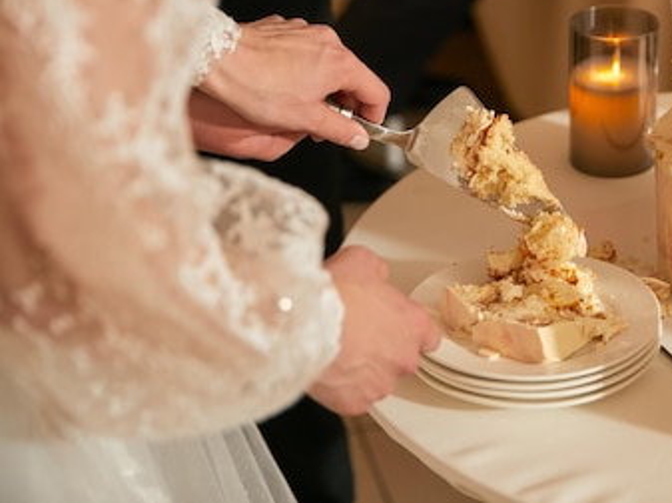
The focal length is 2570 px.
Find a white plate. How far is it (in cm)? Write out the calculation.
Position in the image: (583, 360)
Endpoints: (443, 328), (661, 324)
Apparent size = sqrt((661 - 443)^2 + (328 - 324)^2) = 218 px
Physical size ≈ 14.3 cm
Distance = focal length * physical size / apparent size = 2570 * 14.3 / 218 = 168.6 cm
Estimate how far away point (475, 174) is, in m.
1.771
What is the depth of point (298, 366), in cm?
142.1
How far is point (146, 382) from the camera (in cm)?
137.0
